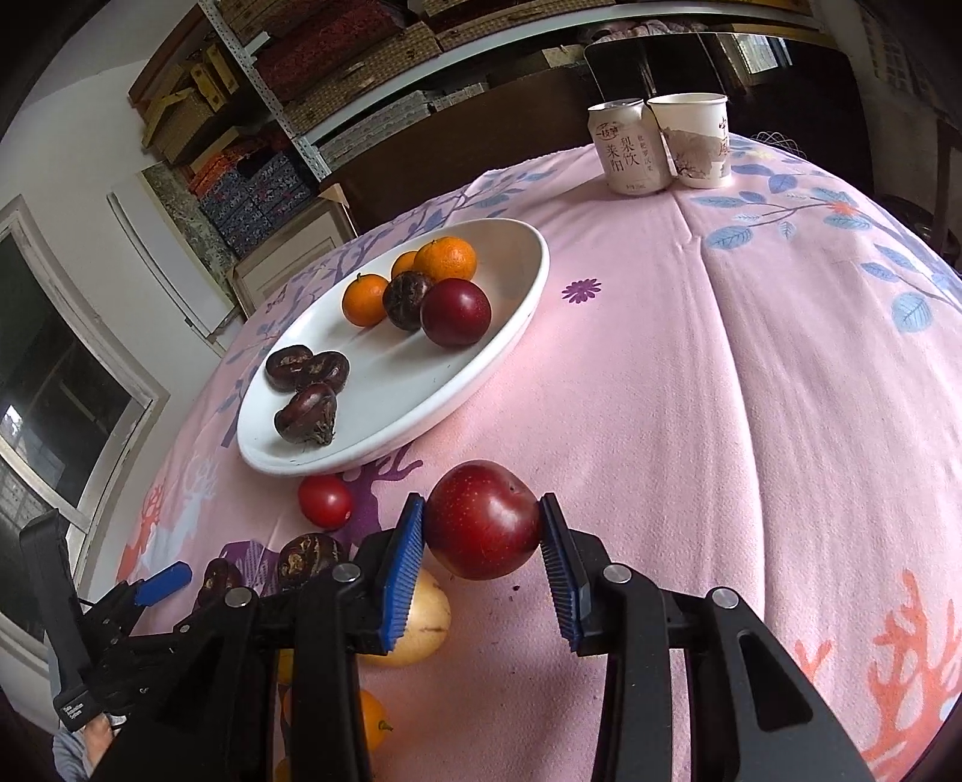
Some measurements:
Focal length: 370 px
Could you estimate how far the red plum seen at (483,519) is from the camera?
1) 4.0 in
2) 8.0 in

1

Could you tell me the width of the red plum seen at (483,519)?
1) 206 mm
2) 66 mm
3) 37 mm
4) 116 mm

3

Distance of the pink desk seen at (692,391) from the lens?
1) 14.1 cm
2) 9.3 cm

1

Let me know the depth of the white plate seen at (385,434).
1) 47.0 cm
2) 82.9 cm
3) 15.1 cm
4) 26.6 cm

3

